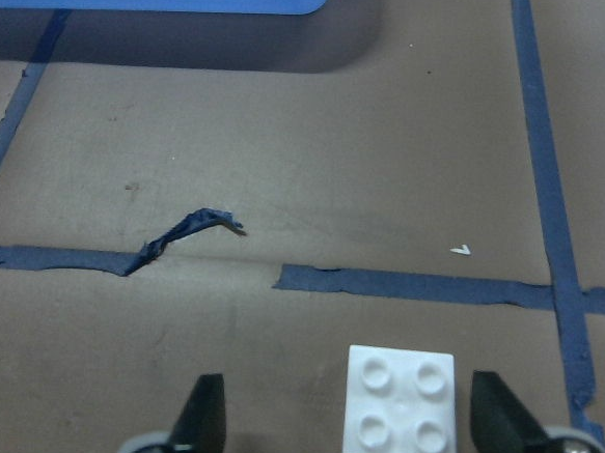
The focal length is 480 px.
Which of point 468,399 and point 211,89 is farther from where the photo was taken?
point 211,89

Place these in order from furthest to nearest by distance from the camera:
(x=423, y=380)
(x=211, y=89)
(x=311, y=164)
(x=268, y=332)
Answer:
(x=211, y=89) > (x=311, y=164) > (x=268, y=332) > (x=423, y=380)

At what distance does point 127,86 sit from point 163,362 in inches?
5.29

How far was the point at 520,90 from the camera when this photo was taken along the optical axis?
8.39 inches

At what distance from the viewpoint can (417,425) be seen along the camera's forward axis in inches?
5.82

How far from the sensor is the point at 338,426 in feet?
0.52

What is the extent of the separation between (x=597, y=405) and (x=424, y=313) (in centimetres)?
6.1

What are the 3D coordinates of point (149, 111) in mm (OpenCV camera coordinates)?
(-71, -53, 223)

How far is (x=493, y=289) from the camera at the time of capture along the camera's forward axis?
6.82 inches

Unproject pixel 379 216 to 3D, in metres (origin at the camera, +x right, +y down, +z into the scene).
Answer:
(0.031, -0.004, 0.190)

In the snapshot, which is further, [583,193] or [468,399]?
[583,193]

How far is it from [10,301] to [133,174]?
2.65 inches

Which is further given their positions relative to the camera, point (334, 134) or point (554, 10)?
point (554, 10)

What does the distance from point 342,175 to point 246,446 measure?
108 millimetres

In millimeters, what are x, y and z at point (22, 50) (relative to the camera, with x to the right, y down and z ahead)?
(-144, -91, 247)

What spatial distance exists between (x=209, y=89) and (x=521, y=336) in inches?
6.66

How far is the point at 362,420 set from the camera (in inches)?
5.90

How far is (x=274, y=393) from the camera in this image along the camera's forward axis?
0.16 metres

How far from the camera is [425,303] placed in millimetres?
173

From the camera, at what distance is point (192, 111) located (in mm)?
221

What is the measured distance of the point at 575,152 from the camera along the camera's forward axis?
0.644 feet

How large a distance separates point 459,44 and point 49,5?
0.643 feet

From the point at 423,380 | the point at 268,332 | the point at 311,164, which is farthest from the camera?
the point at 311,164
